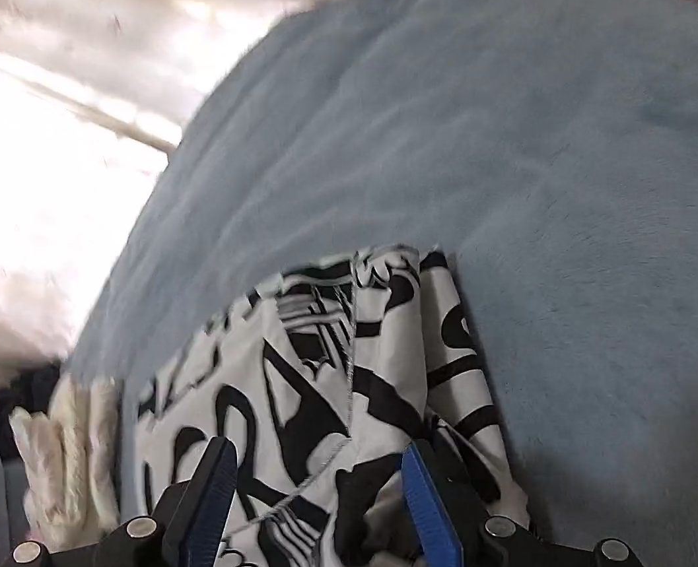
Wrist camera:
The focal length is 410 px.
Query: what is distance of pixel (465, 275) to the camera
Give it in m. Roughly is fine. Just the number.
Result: 0.26
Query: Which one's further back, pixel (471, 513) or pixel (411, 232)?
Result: pixel (411, 232)
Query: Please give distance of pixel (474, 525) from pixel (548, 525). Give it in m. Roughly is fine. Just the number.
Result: 0.13
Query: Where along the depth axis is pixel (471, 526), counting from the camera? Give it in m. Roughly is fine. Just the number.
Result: 0.08
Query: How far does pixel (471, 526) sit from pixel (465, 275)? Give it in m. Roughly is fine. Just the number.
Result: 0.20
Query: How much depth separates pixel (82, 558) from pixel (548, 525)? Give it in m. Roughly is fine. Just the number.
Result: 0.10
